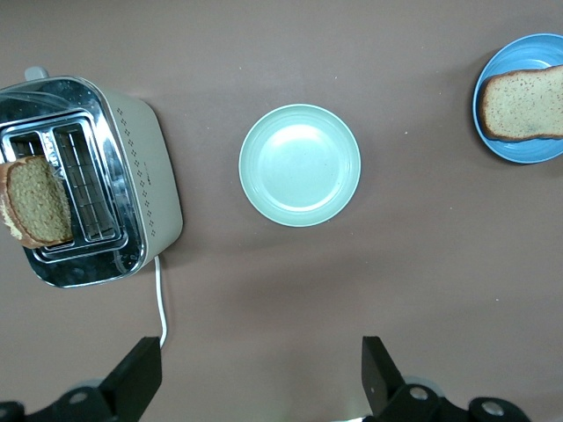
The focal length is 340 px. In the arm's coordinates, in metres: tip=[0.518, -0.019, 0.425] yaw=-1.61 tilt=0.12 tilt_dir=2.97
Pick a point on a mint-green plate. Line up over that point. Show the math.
Mint-green plate: pixel (300, 153)
Spot straight below the gripper: (281, 200)
Error right in the image ≈ 0.033 m
Error up in the image ≈ 0.078 m
Image right, in the arm's axes = (cos(yaw), sin(yaw)) = (cos(-1.61), sin(-1.61)) = (-0.039, -0.999)
Image up, in the arm's axes = (-sin(yaw), cos(yaw)) = (0.999, -0.039)
Move = error right × image right + error up × image up = 0.033 × (-0.039, -0.999) + 0.078 × (0.999, -0.039) = (0.077, -0.036) m
New position = tip + move = (0.518, -0.019) + (0.077, -0.036) = (0.595, -0.055) m
Length of the move = √(0.077² + (-0.036)²) = 0.085 m
Lined up already (within 0.02 m)? 0.085 ≥ 0.02, so no
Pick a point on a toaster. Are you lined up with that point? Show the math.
Toaster: pixel (98, 135)
Spot straight below the gripper: (281, 200)
Error right in the image ≈ -0.206 m
Error up in the image ≈ 0.108 m
Image right, in the arm's axes = (cos(yaw), sin(yaw)) = (cos(-1.61), sin(-1.61)) = (-0.039, -0.999)
Image up, in the arm's axes = (-sin(yaw), cos(yaw)) = (0.999, -0.039)
Move = error right × image right + error up × image up = -0.206 × (-0.039, -0.999) + 0.108 × (0.999, -0.039) = (0.116, 0.202) m
New position = tip + move = (0.518, -0.019) + (0.116, 0.202) = (0.634, 0.183) m
Length of the move = √(0.116² + 0.202²) = 0.233 m
Lined up (within 0.02 m)? 0.233 ≥ 0.02, so no
